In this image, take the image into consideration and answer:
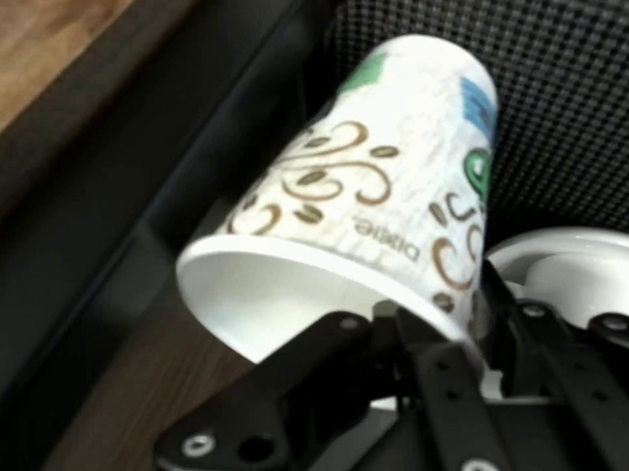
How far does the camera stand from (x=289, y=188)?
5.25 inches

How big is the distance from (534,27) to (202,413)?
0.157 metres

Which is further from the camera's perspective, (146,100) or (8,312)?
(146,100)

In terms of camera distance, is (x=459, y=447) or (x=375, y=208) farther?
(x=375, y=208)

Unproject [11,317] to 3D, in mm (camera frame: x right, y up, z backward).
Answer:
(-59, -16, -100)

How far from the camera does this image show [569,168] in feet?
0.652

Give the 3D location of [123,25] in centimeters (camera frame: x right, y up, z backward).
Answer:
(-4.8, 5.4, -12.8)

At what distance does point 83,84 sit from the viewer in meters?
0.121

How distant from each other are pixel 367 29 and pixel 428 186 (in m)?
0.081

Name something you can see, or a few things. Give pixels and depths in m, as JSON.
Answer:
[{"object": "white dish", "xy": [590, 282], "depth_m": 0.228}, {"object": "paper cup", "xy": [386, 171], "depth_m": 0.136}]

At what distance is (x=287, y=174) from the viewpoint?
138 millimetres

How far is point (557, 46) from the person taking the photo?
0.523ft

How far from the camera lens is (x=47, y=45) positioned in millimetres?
122

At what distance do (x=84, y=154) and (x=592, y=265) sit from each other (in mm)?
222

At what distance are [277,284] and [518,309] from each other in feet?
0.303

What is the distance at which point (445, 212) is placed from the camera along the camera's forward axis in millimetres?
135

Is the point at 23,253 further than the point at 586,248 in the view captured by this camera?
No

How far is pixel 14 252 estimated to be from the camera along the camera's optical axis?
0.107 meters
